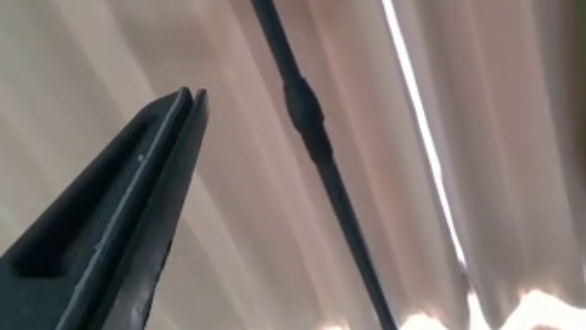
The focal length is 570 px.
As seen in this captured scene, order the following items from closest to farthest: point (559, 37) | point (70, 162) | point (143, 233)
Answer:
point (143, 233), point (559, 37), point (70, 162)

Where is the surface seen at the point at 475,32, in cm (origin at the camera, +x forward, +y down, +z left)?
(82.3, -20.0, -27.2)

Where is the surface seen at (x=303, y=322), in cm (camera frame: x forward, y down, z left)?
(131.1, 34.8, -2.6)

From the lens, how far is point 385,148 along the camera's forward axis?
97.3 cm

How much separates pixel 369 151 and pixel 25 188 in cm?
61.9

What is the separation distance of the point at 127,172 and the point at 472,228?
977mm

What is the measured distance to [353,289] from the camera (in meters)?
1.179

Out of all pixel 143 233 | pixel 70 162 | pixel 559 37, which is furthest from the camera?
pixel 70 162

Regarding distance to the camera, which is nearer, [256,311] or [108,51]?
[108,51]

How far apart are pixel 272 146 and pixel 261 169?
0.164ft

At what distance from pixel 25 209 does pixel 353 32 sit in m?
0.700

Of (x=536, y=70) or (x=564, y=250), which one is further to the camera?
(x=564, y=250)

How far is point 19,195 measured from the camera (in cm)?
110.7

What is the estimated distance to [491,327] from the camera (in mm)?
1182

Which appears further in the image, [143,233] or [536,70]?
[536,70]

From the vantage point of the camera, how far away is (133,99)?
37.77 inches

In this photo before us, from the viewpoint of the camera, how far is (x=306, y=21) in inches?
34.05

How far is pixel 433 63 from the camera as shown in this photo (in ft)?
2.746

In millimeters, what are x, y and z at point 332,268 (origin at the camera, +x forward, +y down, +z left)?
(1162, 204, -81)

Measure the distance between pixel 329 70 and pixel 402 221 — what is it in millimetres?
339

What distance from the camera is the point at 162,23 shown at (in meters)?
0.866

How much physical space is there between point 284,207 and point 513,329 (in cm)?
56.1

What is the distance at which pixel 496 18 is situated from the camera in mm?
796
